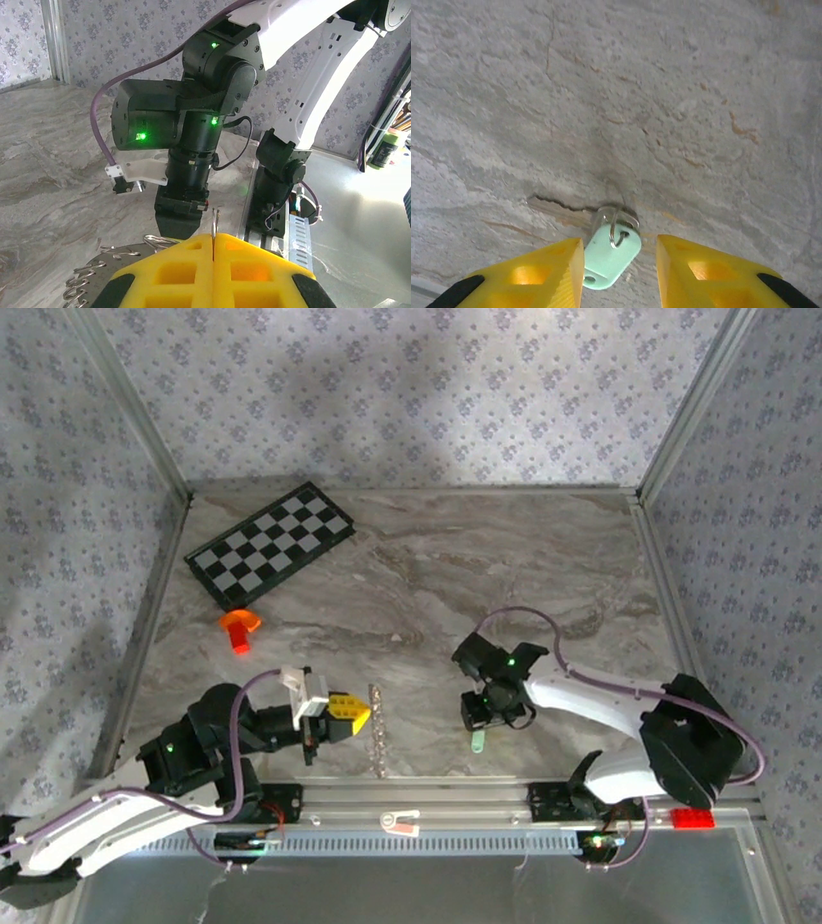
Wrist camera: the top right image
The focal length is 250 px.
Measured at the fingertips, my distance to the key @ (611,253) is 1.1 in.
